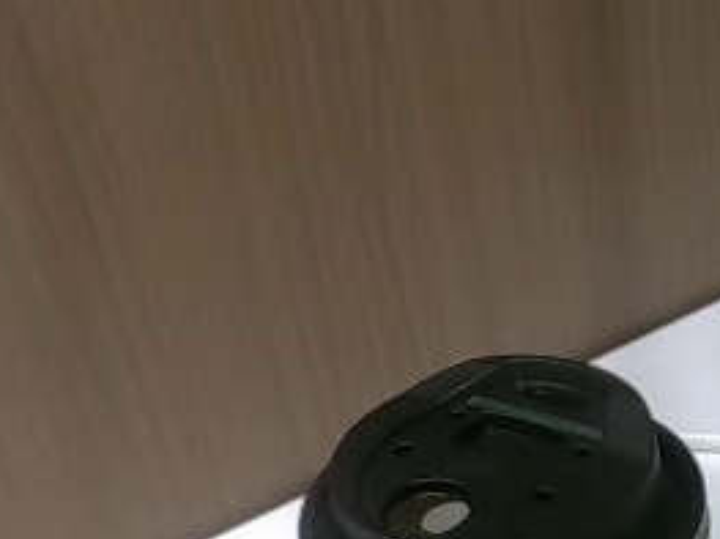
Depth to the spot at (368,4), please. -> About 385 mm
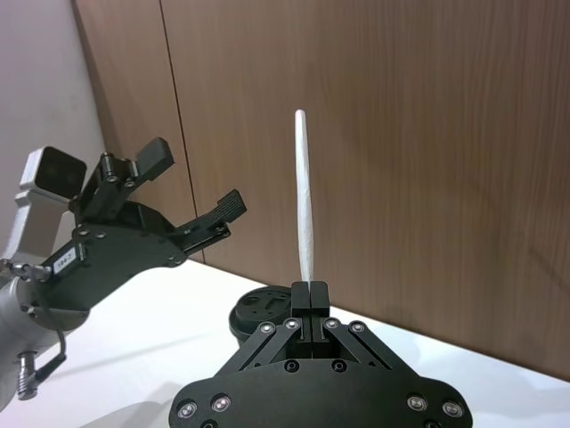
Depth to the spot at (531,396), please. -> About 332 mm
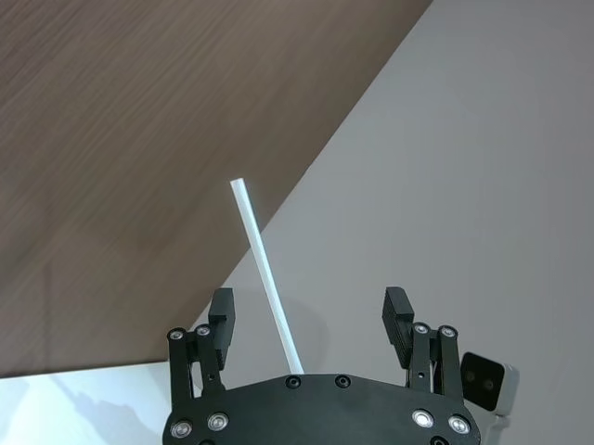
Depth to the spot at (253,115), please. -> About 517 mm
